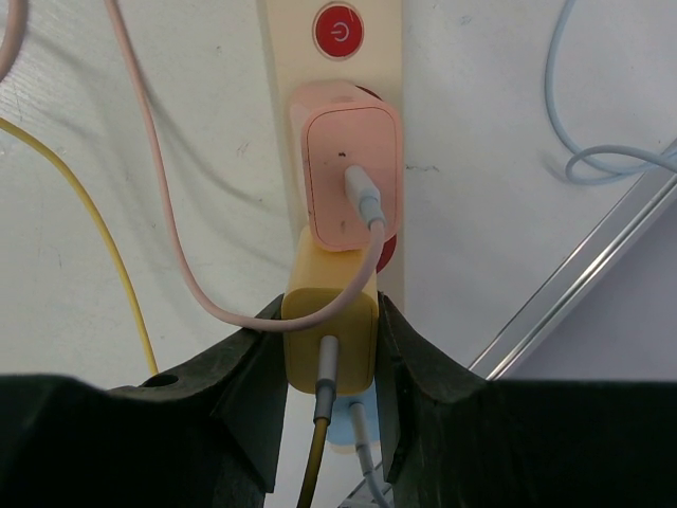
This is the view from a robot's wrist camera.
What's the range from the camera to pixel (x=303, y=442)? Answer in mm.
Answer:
75 mm
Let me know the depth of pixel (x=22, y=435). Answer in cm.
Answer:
3.2 cm
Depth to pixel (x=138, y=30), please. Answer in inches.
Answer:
5.7 in
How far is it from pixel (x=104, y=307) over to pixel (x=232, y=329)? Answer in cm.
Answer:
6.0 cm
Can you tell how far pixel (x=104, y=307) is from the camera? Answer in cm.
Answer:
19.2 cm
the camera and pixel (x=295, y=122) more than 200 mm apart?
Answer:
no
